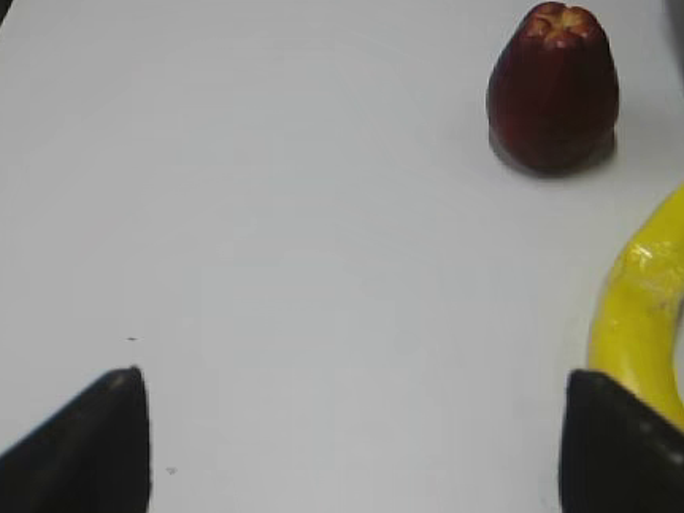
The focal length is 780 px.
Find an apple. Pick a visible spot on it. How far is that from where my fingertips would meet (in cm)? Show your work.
Where the fingertips would meet: at (353, 430), depth ≈ 12.0 cm
Apple: at (551, 94), depth ≈ 41.5 cm
Forward = object depth - fingertip depth = 41.5 - 12.0 = 29.5 cm
Right of the fingertips ≈ 11.0 cm
Down from the fingertips ≈ -9.9 cm
Total distance = sqrt(forward^2 + right^2 + down^2) = sqrt(29.5^2 + 11.0^2 + (-9.9)^2) = 33.0 cm
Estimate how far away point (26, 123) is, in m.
0.509
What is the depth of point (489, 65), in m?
0.516
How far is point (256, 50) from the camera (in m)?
0.543
